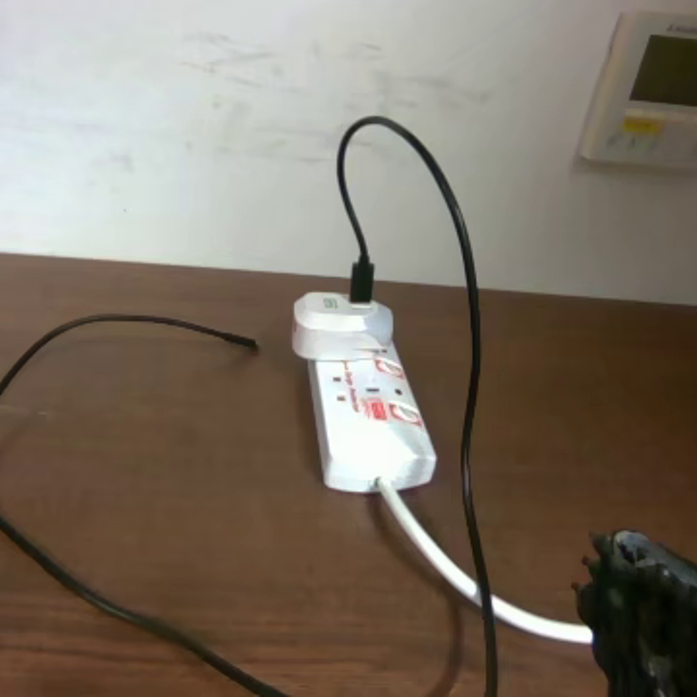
Where is the socket at pixel x=366, y=411 left-right relative to the gripper fingers, and how far in millimeters? Roughly is fine. Tell me briefly.
Best guess: 46 mm right.
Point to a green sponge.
I can't spot any green sponge.
